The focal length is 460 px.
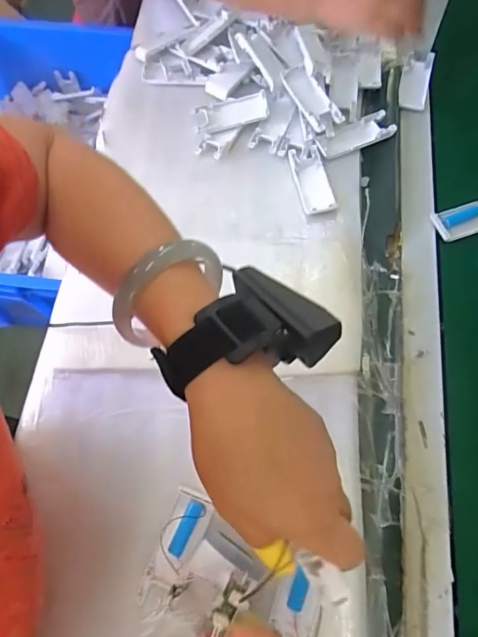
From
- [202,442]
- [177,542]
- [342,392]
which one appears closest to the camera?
[202,442]

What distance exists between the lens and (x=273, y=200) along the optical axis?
591 mm

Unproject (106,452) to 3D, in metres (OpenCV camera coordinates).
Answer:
(-0.138, 0.139, 0.477)

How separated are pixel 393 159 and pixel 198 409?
1.667ft

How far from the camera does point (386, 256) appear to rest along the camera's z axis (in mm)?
559

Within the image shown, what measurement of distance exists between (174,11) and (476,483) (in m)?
0.822

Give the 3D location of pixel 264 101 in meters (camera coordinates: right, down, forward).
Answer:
(0.035, -0.300, 0.635)

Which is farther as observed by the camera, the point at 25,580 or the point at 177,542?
the point at 177,542

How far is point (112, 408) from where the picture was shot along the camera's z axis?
0.494 metres

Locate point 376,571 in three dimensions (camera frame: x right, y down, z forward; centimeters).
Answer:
(12.6, 23.2, 42.2)

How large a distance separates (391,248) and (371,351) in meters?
0.138

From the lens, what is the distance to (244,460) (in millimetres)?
231

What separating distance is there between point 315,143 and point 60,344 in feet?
1.354

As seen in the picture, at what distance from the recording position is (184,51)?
26.70 inches

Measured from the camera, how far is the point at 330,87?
25.18 inches

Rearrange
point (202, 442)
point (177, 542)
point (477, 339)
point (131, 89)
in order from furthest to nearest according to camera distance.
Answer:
point (131, 89) → point (477, 339) → point (177, 542) → point (202, 442)

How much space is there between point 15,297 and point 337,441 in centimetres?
51.4

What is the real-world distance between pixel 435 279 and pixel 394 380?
5.64 inches

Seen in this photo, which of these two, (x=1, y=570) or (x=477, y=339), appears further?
(x=477, y=339)

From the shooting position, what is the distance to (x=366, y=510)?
0.445m

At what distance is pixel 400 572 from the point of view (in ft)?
1.382

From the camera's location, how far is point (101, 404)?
496 mm

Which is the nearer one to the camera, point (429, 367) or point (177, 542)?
point (177, 542)
